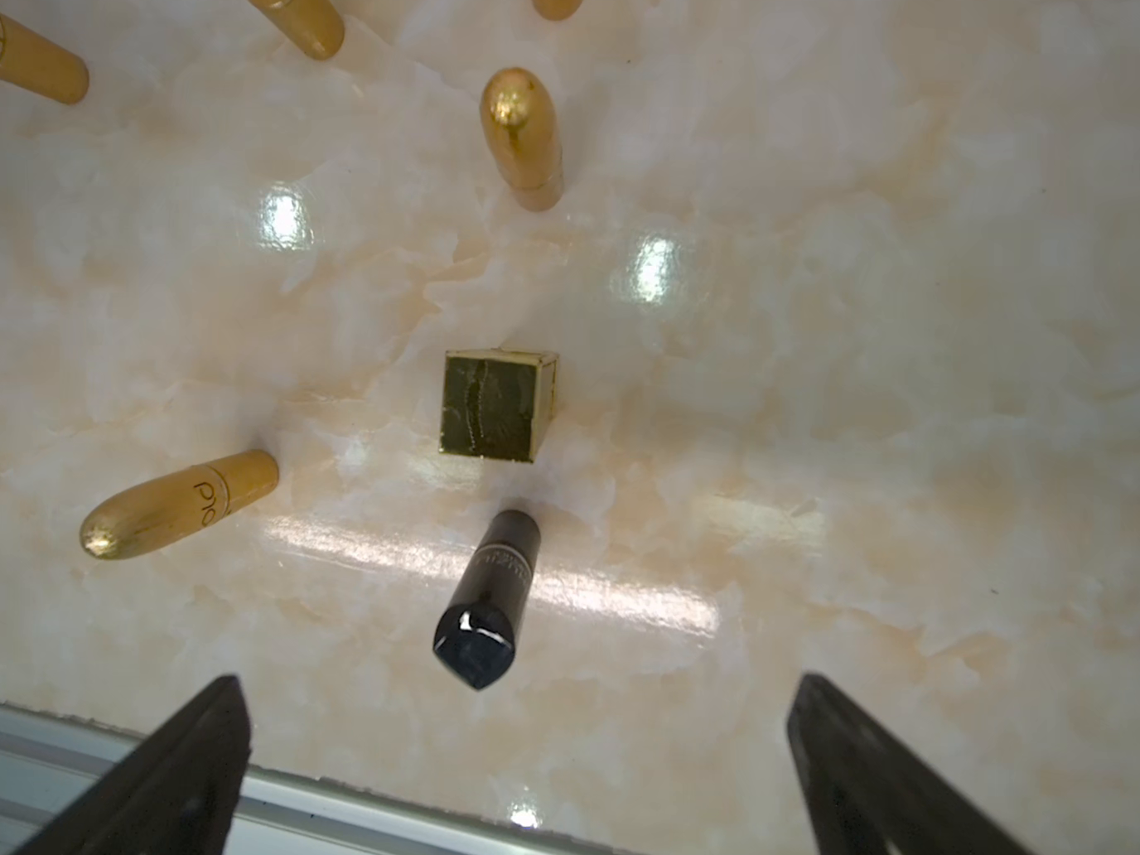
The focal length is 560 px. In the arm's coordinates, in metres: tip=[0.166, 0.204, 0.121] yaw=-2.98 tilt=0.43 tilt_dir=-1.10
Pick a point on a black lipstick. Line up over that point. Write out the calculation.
Black lipstick: pixel (491, 592)
Where the gripper would land: (563, 528)
Error right in the picture ~ -0.014 m
Error up in the picture ~ 0.000 m
Picture right, in the arm's axes = (cos(yaw), sin(yaw)) = (cos(-2.98), sin(-2.98)) = (-0.987, -0.161)
Picture up, in the arm's axes = (-sin(yaw), cos(yaw)) = (0.161, -0.987)
Move = error right * picture right + error up * picture up = -0.014 * (-0.987, -0.161) + 0.000 * (0.161, -0.987) = (0.014, 0.002) m
Goal = tip + move = (0.166, 0.204) + (0.014, 0.002) = (0.180, 0.206) m
Distance to move = sqrt(0.014**2 + 0.002**2) = 0.014 m
Already lined up (within 0.02 m)? 0.014 < 0.02, so yes
